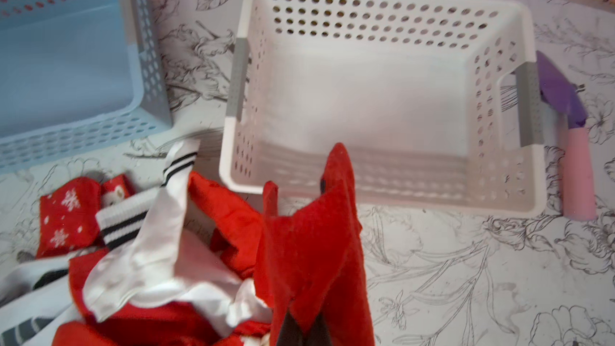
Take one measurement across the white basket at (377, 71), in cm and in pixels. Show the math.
Physical size ≈ 29.6 cm
Edge pixels: (231, 83), (538, 110)
Apparent size = √((538 - 231)² + (110 - 83)²) = 308 px
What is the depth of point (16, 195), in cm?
30.6
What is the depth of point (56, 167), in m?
0.31
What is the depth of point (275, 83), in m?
0.32
